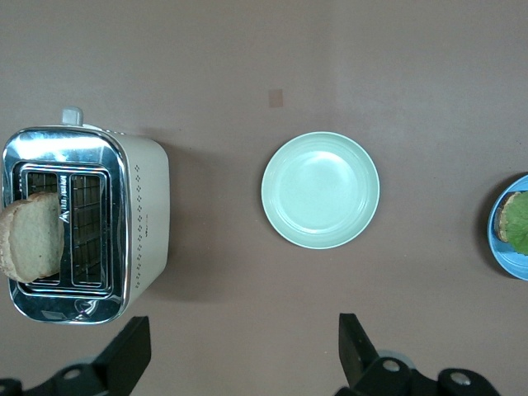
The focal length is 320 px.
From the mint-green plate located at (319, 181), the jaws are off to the left as seen in the photo.
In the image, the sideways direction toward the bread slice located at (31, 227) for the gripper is left.
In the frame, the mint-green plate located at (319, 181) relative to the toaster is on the right.
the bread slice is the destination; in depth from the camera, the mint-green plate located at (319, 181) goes closer
